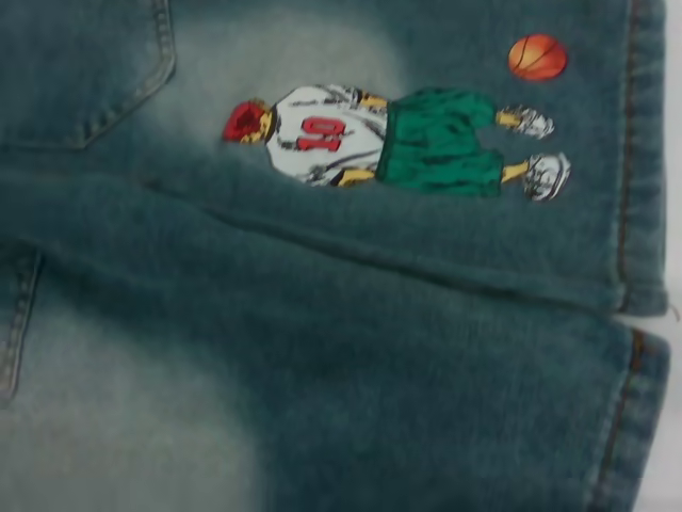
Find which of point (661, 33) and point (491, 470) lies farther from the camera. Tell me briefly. Of point (661, 33) and point (491, 470), the more remote from the camera is point (661, 33).
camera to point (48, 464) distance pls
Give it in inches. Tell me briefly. Relative to the camera, point (48, 464) sits at a depth of 10.3 inches.
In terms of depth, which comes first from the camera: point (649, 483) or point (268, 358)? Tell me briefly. Between point (649, 483) and point (268, 358), the one more in the foreground is point (649, 483).
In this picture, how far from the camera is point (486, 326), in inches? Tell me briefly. The distance between the lens and point (486, 326) is 9.7 inches.
